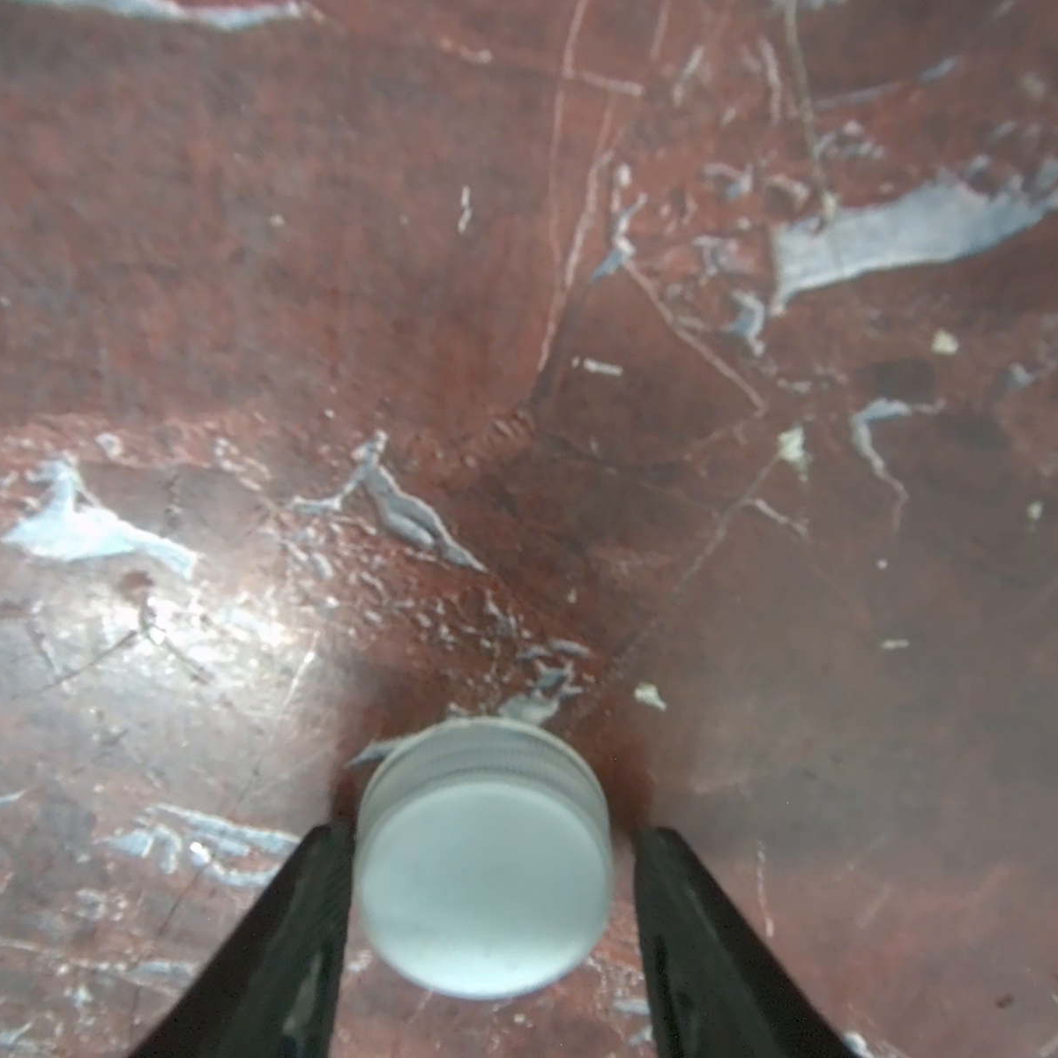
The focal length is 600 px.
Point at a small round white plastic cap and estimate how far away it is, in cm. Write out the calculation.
Position in the image: (482, 828)
Edge pixels: (357, 858), (611, 858)
Size in the image = 611 - 357 = 254 px
Physical size ≈ 3.7 cm
Distance = focal length · physical size / size in the image = 600 · 3.7 / 254 = 8.7 cm
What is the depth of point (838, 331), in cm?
7.7
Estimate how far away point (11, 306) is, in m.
0.075
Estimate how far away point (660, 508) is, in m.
0.084
